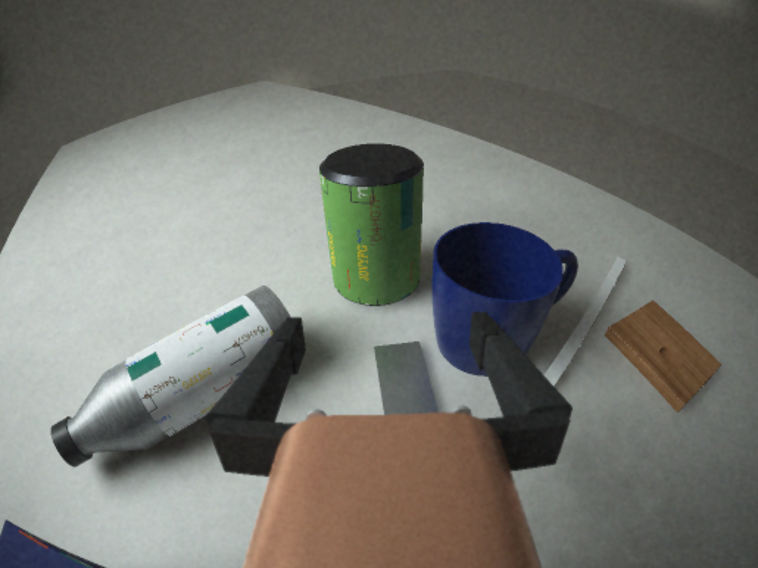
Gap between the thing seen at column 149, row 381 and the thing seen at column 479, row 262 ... 0.086 m
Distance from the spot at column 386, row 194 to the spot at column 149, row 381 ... 0.182 m
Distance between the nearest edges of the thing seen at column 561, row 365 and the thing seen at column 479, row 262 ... 0.019 m
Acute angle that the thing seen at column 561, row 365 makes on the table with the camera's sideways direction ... 45 degrees
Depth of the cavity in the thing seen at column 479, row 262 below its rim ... 0.068 m
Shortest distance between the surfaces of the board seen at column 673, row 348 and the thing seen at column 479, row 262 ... 0.046 m
